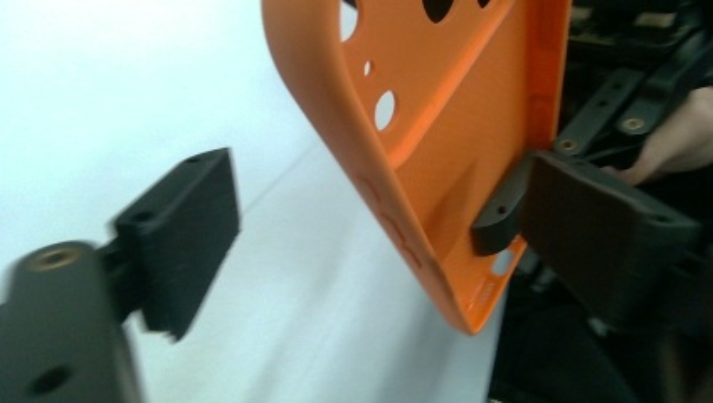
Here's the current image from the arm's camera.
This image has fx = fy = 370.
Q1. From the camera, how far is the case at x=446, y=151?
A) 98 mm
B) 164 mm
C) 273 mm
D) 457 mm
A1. A)

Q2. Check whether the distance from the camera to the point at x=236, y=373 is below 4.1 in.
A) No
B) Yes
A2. A)

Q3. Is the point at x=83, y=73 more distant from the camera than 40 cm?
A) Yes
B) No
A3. B)

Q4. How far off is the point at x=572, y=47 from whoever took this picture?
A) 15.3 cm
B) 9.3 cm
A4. A)

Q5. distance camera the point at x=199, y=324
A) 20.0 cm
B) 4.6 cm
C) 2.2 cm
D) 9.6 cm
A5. A)

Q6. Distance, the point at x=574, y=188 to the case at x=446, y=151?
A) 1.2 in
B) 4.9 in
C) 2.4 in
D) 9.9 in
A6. A)

